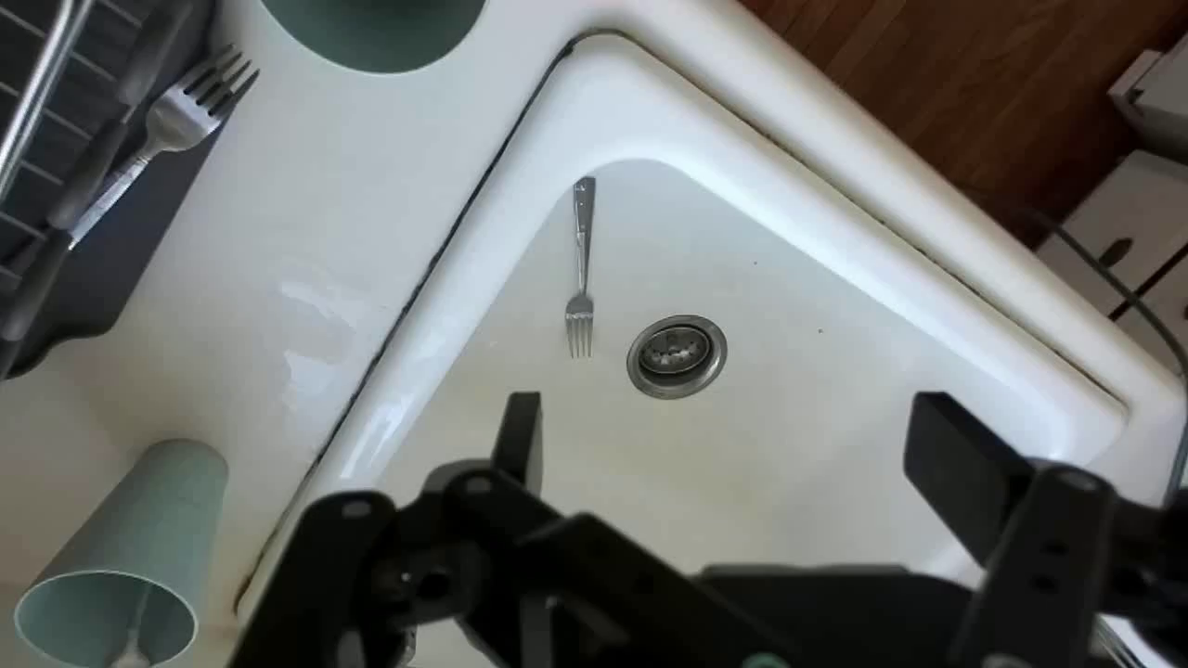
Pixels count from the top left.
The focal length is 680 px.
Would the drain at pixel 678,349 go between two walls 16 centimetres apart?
yes

